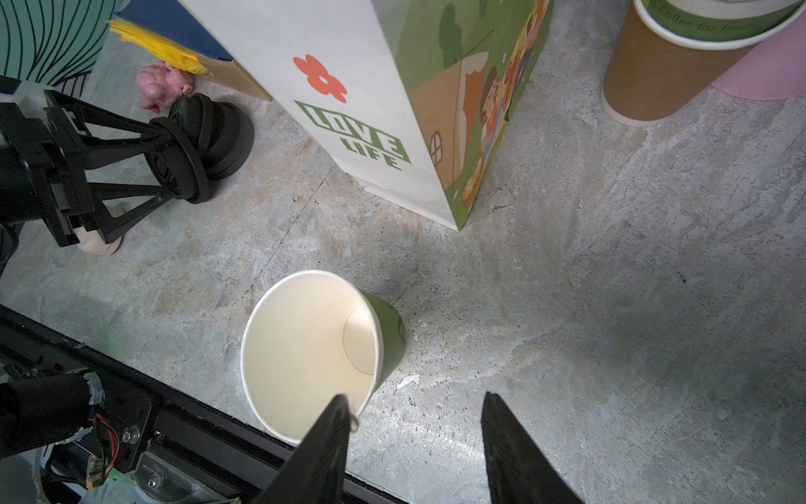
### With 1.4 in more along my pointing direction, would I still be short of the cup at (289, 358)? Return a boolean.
True

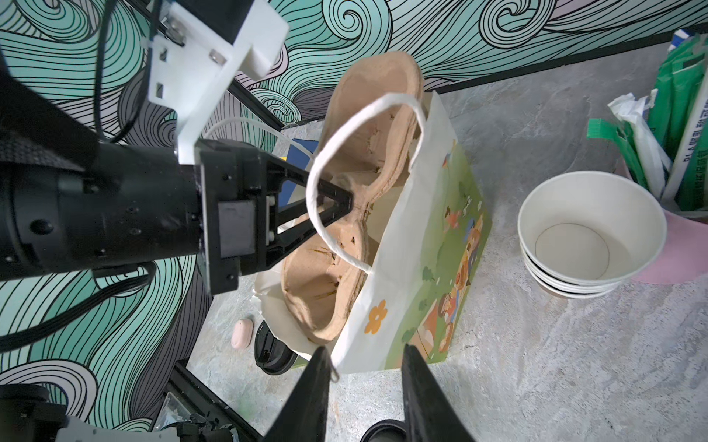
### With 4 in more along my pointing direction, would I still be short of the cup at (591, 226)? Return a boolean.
True

